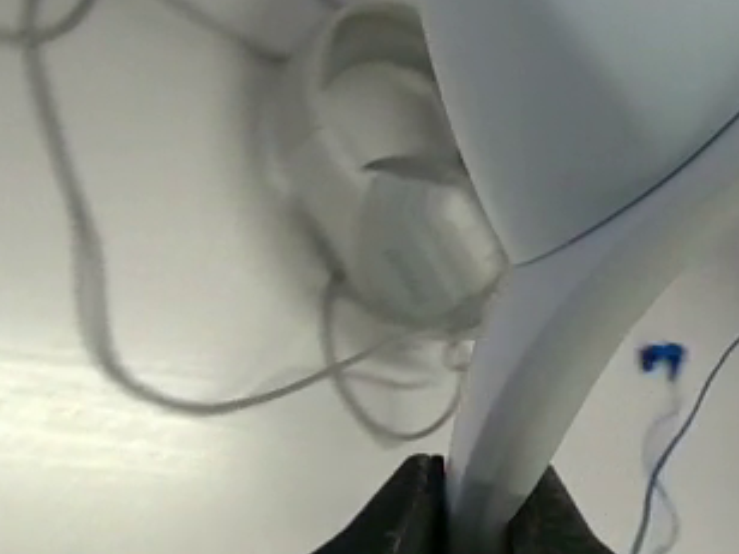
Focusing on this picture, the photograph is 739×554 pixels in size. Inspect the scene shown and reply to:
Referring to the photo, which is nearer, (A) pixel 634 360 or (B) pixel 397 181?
(B) pixel 397 181

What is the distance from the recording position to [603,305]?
99 mm

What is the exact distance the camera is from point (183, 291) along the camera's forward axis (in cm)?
49.0

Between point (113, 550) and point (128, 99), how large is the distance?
221mm

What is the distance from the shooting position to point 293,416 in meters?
0.51

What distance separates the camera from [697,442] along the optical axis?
77.6 cm

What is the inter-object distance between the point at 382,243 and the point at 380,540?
0.40 metres

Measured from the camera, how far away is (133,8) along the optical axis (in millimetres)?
518

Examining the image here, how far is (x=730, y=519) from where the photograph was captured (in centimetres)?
78.2

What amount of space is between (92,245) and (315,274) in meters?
0.13

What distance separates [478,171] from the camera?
113 mm

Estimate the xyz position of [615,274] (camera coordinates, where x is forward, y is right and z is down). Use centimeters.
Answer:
(9.7, 2.6, 0.0)

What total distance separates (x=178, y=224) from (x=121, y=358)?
79 mm

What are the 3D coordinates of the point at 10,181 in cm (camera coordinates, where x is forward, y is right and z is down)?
(44.9, -15.6, -4.1)

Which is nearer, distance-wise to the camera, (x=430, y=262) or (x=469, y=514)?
(x=469, y=514)

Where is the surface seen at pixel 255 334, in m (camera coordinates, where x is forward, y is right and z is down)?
(0.511, -0.059, 0.031)

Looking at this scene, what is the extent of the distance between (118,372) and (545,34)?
1.281ft

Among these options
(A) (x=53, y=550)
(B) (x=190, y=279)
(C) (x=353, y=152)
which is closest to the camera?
(A) (x=53, y=550)

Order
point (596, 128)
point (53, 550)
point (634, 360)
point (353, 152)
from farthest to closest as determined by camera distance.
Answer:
point (634, 360), point (353, 152), point (53, 550), point (596, 128)

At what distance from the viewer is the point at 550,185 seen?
0.10 metres

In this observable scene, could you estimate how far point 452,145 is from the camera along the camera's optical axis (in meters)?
0.65

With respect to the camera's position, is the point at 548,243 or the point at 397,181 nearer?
the point at 548,243
